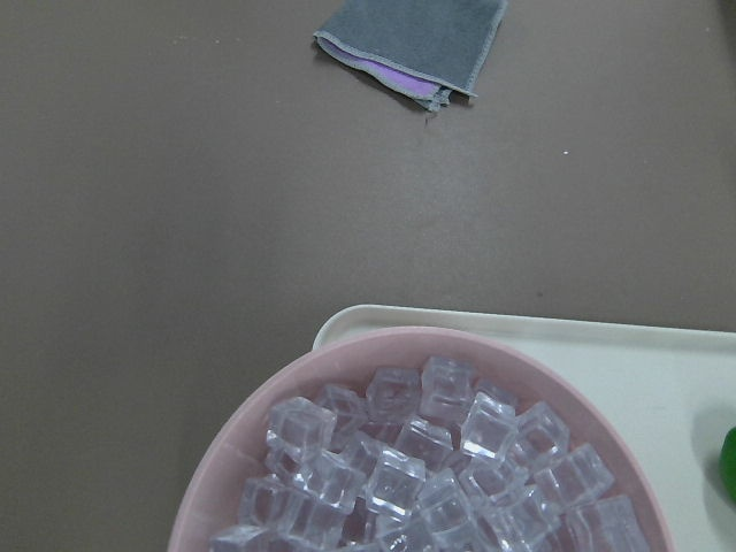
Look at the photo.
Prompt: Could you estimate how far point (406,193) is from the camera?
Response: About 15.3in.

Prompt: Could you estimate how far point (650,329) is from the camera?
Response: About 13.7in.

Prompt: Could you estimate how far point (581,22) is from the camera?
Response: About 18.3in.

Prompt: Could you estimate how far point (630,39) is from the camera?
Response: About 18.2in.

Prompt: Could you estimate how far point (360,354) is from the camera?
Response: About 9.9in.

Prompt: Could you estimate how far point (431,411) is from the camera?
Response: About 10.2in.

